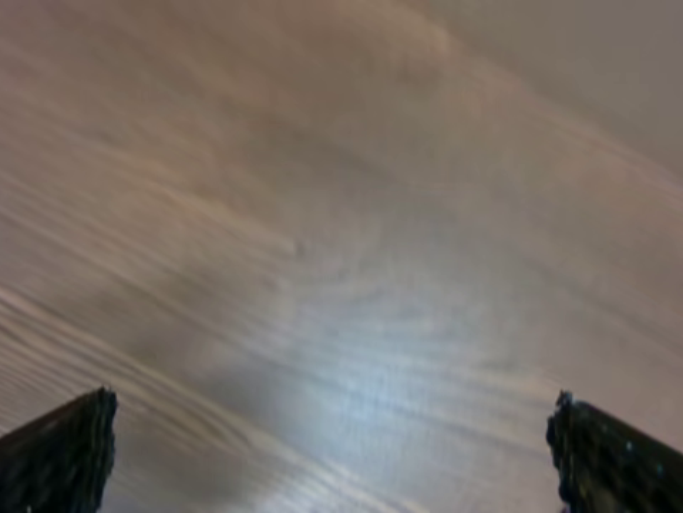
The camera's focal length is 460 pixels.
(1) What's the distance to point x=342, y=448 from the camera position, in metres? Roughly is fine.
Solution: Looks like 0.31 m.
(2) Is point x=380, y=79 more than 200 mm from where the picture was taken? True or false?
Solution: true
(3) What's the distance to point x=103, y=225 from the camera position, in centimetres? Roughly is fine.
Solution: It's roughly 31 cm from the lens.
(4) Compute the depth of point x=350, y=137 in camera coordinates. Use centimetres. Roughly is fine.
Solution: The camera is 37 cm from point x=350, y=137.
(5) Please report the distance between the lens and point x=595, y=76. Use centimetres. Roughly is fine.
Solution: I'd say 40 cm.
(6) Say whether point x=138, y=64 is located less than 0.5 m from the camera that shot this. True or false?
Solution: true
